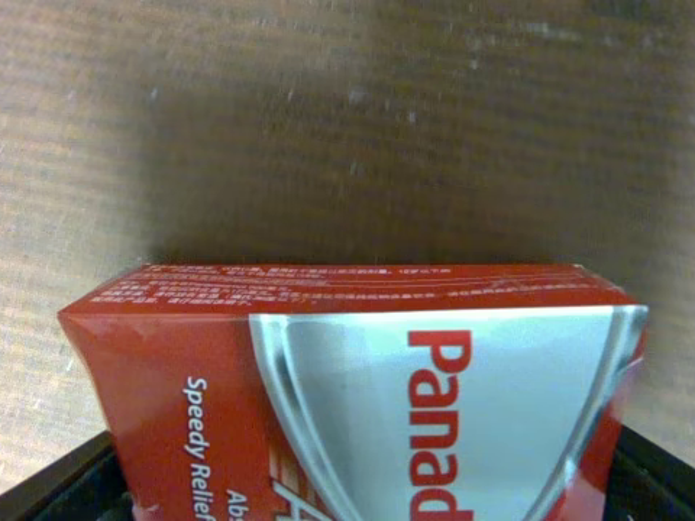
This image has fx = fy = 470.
Out of point <181, 116> and point <323, 463>, which is closer in?
Answer: Point <323, 463>
More than 36 millimeters between the camera and point <330, 489>? (yes/no)
Answer: Yes
Along the viewing direction, how far away is point <73, 84>?
Answer: 98 millimeters
At what distance from the camera does point <410, 190> appear?
Answer: 96 millimeters
